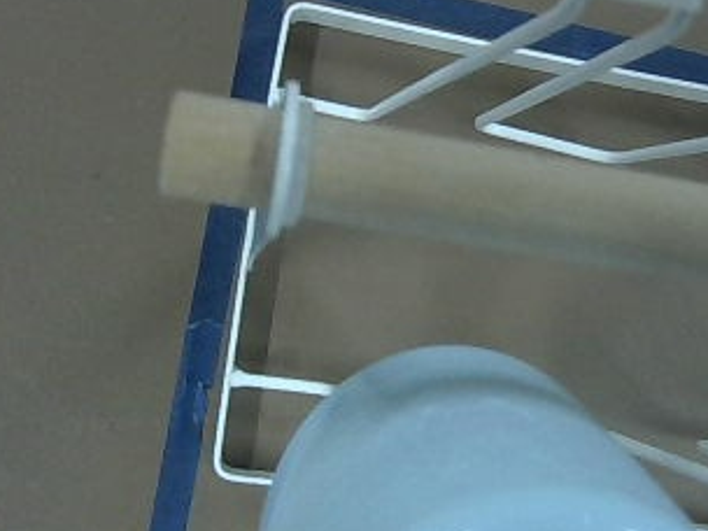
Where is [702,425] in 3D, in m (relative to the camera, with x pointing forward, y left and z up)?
(0.316, -0.104, -0.047)

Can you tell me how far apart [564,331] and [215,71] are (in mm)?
125

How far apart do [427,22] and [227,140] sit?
19.0 centimetres

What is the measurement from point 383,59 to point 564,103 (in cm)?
5.5

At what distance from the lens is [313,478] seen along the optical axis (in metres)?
0.176

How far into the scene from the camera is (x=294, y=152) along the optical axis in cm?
13.4

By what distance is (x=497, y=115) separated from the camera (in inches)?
12.33

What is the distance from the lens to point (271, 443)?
305mm

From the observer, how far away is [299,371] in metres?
0.306

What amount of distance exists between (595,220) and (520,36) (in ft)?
0.600

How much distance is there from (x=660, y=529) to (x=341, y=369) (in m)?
0.179

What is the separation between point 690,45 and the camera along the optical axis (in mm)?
321

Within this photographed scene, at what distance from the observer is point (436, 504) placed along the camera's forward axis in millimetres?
139

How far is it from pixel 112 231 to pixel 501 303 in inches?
4.39

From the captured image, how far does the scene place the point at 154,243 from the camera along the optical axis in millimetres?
304

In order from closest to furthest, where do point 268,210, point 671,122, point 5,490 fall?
point 268,210, point 5,490, point 671,122

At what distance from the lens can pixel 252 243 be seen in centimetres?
30.4

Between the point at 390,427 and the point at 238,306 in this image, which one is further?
the point at 238,306

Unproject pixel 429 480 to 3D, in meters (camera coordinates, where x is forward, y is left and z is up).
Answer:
(0.146, -0.010, -0.029)

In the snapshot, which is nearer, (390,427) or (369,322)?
(390,427)

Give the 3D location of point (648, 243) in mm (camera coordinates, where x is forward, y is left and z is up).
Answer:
(142, -39, 3)

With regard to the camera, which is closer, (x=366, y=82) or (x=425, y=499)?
(x=425, y=499)

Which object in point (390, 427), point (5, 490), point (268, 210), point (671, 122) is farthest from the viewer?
point (671, 122)
